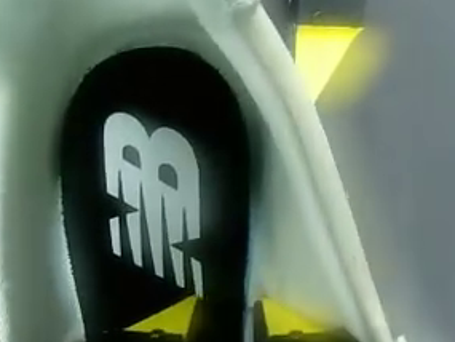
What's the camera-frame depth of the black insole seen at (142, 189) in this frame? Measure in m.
0.107
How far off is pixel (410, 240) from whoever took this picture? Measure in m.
0.135
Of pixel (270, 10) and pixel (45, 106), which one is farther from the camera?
pixel (270, 10)
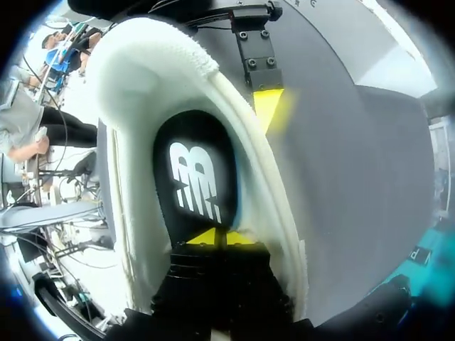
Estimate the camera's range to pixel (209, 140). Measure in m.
0.096
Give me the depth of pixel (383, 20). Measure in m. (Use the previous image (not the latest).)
0.134
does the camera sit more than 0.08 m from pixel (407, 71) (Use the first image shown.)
yes
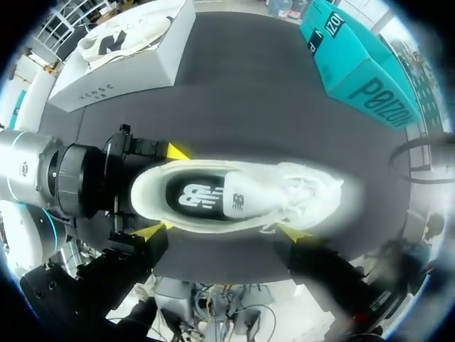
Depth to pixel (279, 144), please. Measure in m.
0.238
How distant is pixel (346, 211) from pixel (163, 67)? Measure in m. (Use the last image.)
0.446
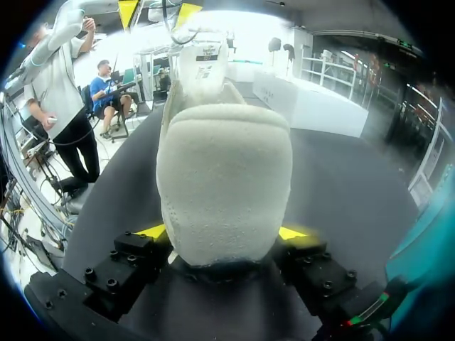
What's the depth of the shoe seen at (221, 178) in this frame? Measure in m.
0.057
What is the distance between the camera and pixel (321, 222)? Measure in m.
0.134
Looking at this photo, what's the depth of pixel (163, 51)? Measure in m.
1.284
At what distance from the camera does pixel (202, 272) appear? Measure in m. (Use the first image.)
0.111
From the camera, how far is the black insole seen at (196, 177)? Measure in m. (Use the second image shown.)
0.100
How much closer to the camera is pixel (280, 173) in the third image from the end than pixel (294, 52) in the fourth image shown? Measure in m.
2.936
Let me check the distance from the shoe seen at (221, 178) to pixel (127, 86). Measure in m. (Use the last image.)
2.261
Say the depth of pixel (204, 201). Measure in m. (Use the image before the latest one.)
0.192
